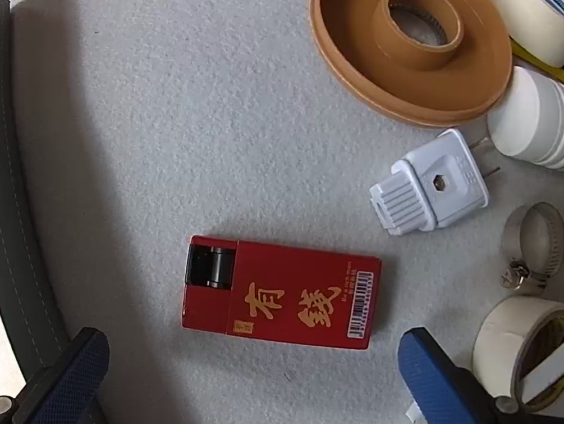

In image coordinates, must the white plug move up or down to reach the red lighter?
Down
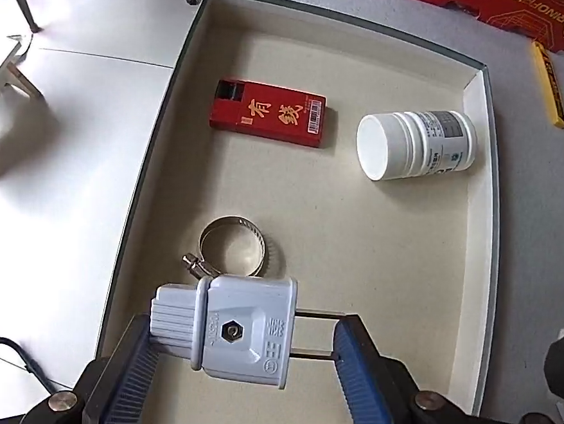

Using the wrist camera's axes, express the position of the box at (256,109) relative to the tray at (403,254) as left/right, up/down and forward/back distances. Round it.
9cm left, 9cm up and 0cm forward
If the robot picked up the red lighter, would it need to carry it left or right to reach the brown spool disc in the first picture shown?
Right
